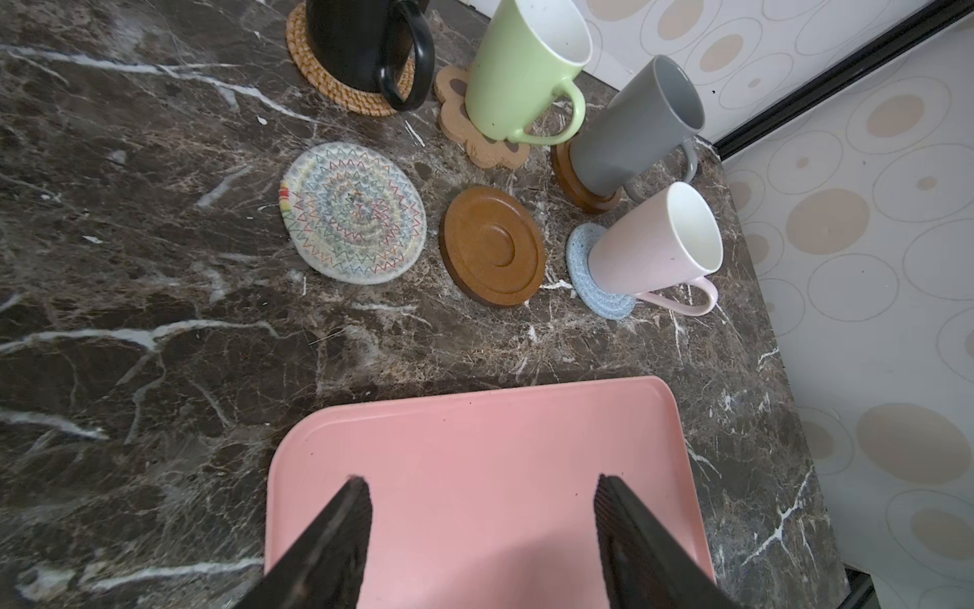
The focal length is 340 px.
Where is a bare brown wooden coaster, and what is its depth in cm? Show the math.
Location: (492, 244)
Edges: (464, 191), (520, 303)
Apparent size = sqrt((520 - 464)**2 + (303 - 191)**2) = 125 px
Actual size ~ 10.7 cm
Distance from the camera = focal length * actual size / apparent size = 340 * 10.7 / 125 = 29.1 cm
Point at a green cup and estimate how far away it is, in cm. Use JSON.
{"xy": [535, 47], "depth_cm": 25.5}
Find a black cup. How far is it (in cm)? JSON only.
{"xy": [363, 34], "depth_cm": 24.6}
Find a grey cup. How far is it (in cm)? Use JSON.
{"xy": [651, 119], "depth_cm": 32.2}
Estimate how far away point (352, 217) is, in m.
0.252
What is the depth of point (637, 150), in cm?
34.8
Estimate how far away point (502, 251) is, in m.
0.318
